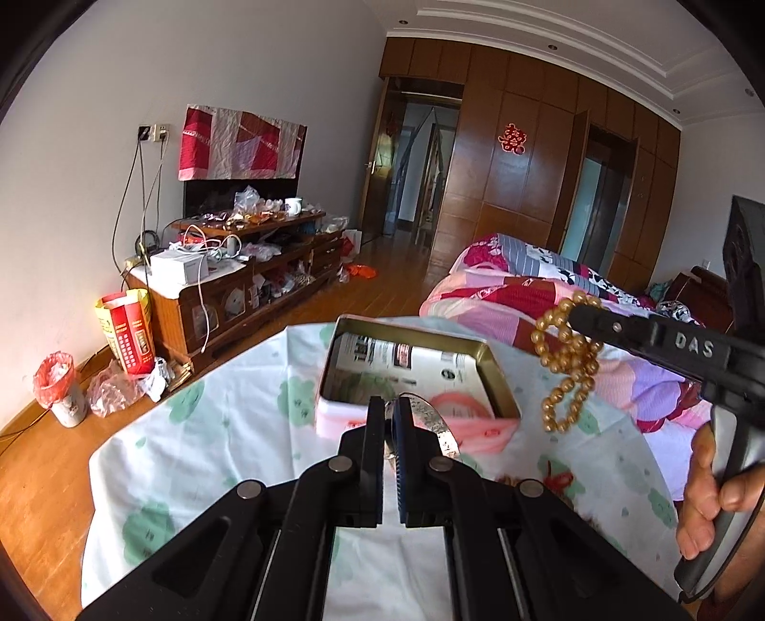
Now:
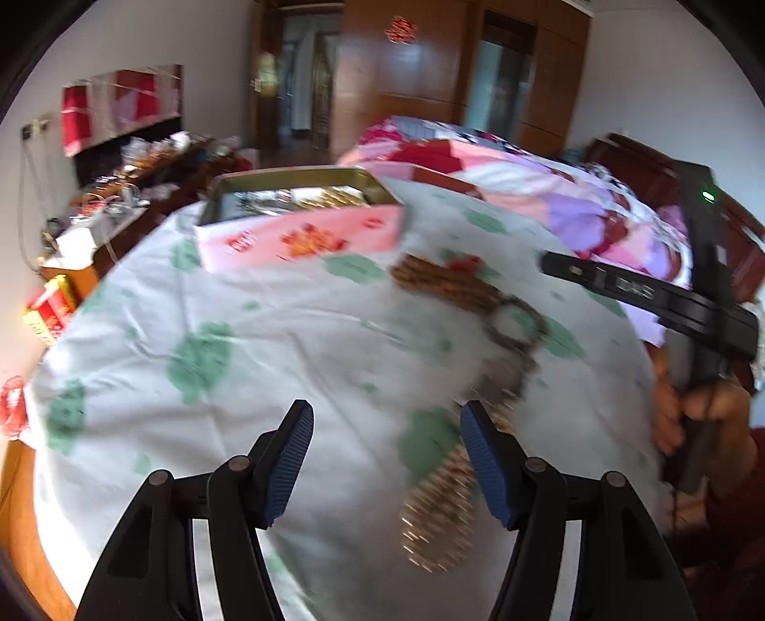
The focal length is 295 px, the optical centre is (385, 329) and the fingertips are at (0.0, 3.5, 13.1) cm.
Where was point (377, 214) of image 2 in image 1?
[498, 425]
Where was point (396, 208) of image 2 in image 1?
[516, 421]
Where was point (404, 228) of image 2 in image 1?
[514, 431]
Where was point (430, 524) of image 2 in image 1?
out of view
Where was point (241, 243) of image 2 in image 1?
[361, 425]
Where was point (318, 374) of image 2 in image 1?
[416, 584]
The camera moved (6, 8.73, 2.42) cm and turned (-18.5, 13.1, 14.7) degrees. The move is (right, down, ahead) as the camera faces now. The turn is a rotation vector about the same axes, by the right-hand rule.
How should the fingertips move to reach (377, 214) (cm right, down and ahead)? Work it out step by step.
Match in image 1: (498, 425)
Lens distortion: too large to triangulate
Estimated depth ≈ 25.5 cm
Right of the camera ≈ -0.8 cm
Down from the camera ≈ -10.5 cm
Offset = (right, down, depth) − fingertips = (-0.8, -10.5, 25.5) − (0.0, 3.5, 13.1) = (-0.8, -14.0, 12.4) cm
Is that point where the fingertips would close? no
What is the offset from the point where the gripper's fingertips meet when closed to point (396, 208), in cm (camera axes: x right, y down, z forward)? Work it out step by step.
Match in image 1: (516, 421)
Lens distortion: too large to triangulate
Estimated depth ≈ 25.8 cm
Right of the camera ≈ 1.0 cm
Down from the camera ≈ -11.3 cm
Offset = (right, down, depth) − fingertips = (1.0, -11.3, 25.8) − (0.0, 3.5, 13.1) = (1.0, -14.8, 12.7) cm
Is that point where the fingertips would close? no
